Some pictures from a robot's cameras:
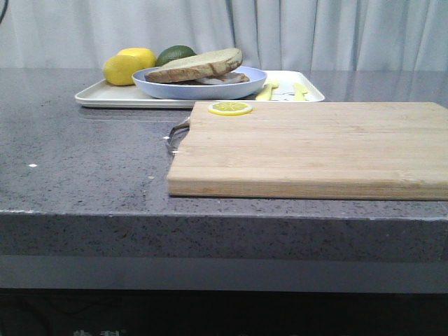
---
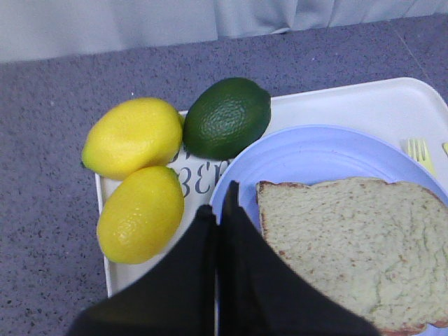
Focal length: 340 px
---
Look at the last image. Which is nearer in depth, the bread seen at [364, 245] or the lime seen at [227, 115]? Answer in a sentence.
The bread is in front.
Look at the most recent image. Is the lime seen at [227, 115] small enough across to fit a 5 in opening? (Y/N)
Y
